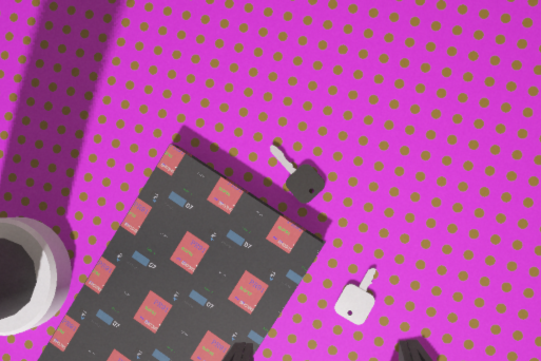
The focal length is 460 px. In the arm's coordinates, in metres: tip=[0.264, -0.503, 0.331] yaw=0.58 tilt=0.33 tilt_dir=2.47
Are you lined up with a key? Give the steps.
Key: pixel (356, 300)
Where the gripper would land: (358, 246)
Offset right in the image ≈ -0.002 m
Offset up in the image ≈ -0.039 m
Image right, in the arm's axes = (cos(yaw), sin(yaw)) = (cos(0.58), sin(0.58)) = (0.836, 0.548)
Image up, in the arm's axes = (-sin(yaw), cos(yaw)) = (-0.548, 0.836)
Move = offset right × image right + offset up × image up = -0.002 × (0.836, 0.548) + (-0.039) × (-0.548, 0.836) = (0.020, -0.034) m
Target = tip + move = (0.264, -0.503) + (0.020, -0.034) = (0.284, -0.537) m
Length of the move = √(0.020² + (-0.034)²) = 0.039 m
Lined up (within 0.02 m)? 0.039 ≥ 0.02, so no
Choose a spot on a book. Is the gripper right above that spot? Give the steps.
Book: pixel (181, 281)
Where the gripper would land: (358, 246)
Offset right in the image ≈ -0.131 m
Offset up in the image ≈ -0.024 m
Image right, in the arm's axes = (cos(yaw), sin(yaw)) = (cos(0.58), sin(0.58)) = (0.836, 0.548)
Image up, in the arm's axes = (-sin(yaw), cos(yaw)) = (-0.548, 0.836)
Move = offset right × image right + offset up × image up = -0.131 × (0.836, 0.548) + (-0.024) × (-0.548, 0.836) = (-0.096, -0.092) m
Target = tip + move = (0.264, -0.503) + (-0.096, -0.092) = (0.168, -0.595) m
Length of the move = √((-0.096)² + (-0.092)²) = 0.133 m
Lined up (within 0.02 m)? 0.133 ≥ 0.02, so no
